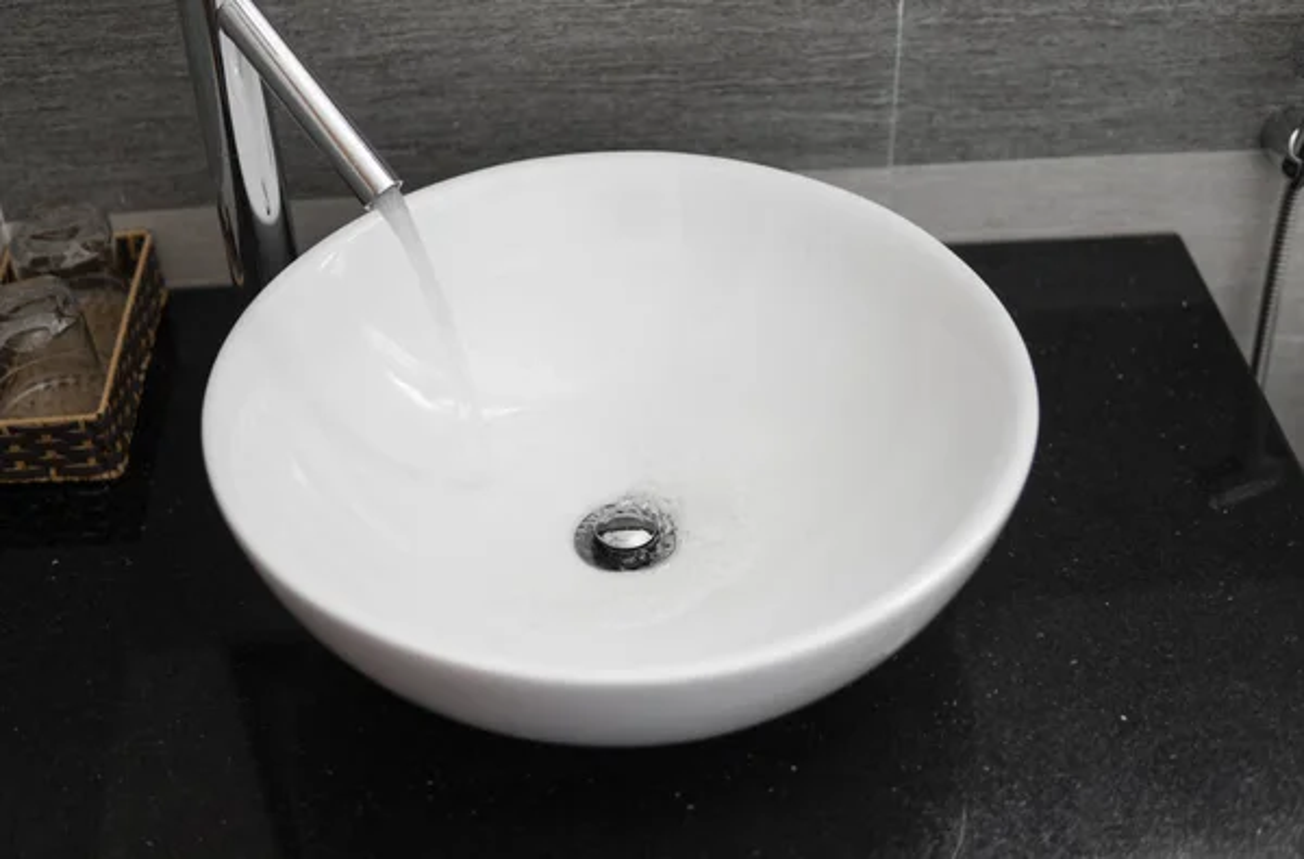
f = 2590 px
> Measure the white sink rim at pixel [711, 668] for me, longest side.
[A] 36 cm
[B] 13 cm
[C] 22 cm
A
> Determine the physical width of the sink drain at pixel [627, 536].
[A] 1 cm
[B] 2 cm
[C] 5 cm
C
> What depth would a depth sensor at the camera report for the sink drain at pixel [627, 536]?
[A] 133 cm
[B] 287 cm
A
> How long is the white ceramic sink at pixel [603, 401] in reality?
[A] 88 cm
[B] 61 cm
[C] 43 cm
C
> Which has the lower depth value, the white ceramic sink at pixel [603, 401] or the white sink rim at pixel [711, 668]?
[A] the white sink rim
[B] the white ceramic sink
A
